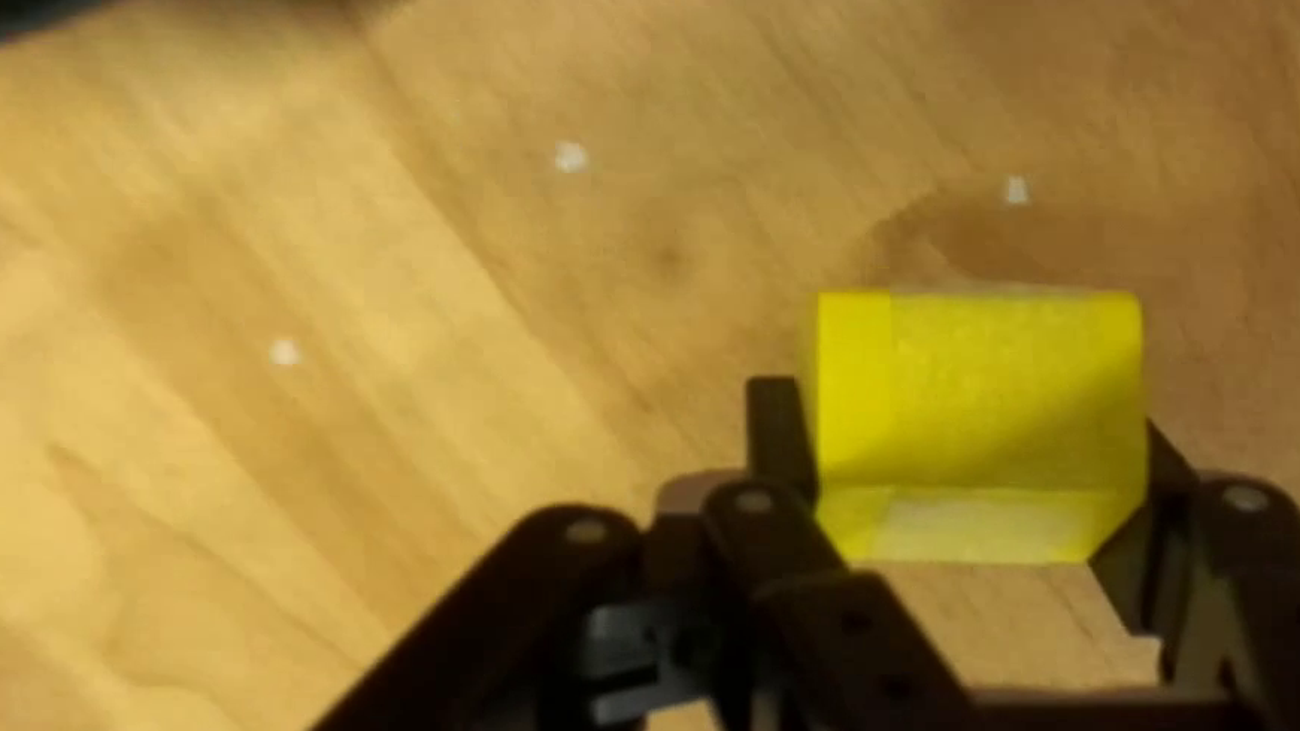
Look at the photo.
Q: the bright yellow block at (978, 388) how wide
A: That'd be about 4 centimetres.
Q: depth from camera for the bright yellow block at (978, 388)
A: Its depth is about 14 centimetres.
